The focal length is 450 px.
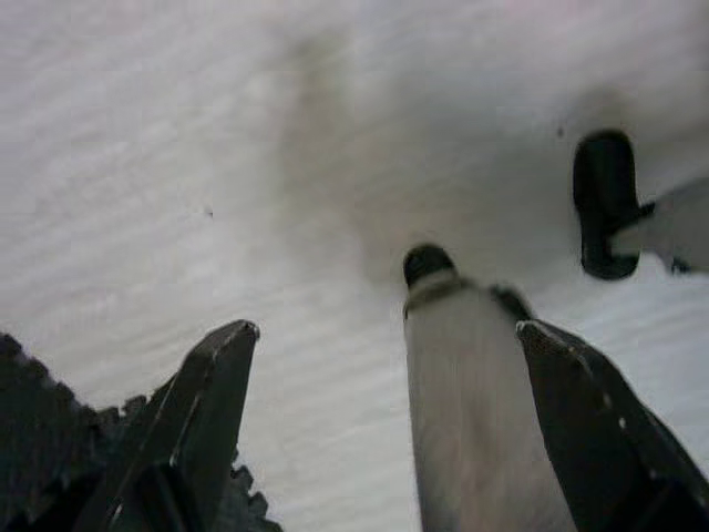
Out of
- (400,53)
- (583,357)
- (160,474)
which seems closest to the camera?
(160,474)

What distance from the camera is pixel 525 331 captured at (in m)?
0.11

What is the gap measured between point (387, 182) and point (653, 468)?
1.610 ft

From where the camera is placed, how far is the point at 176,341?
1.974ft

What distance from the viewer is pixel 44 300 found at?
0.60 metres

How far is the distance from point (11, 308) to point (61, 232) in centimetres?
14.0

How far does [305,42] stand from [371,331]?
0.35 meters

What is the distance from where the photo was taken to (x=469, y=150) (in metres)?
0.52

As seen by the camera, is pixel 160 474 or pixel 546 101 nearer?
pixel 160 474

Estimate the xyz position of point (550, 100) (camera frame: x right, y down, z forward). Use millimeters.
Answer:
(220, -190, 511)

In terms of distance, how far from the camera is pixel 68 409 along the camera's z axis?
0.64 m

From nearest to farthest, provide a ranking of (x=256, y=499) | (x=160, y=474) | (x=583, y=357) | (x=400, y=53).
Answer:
1. (x=160, y=474)
2. (x=583, y=357)
3. (x=400, y=53)
4. (x=256, y=499)

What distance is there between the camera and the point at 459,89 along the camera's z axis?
0.51m

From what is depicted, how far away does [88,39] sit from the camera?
0.53 m

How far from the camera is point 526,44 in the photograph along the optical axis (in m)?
0.50

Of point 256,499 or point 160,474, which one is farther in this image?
point 256,499

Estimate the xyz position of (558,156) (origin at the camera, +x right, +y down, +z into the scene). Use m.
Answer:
(0.235, -0.128, 0.523)

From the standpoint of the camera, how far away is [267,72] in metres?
0.52

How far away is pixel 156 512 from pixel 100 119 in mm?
599

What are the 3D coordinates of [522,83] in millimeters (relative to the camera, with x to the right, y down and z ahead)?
(187, -208, 509)

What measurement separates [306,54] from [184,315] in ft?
1.18

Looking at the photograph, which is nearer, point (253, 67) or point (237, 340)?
point (237, 340)

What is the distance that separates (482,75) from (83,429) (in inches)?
28.28
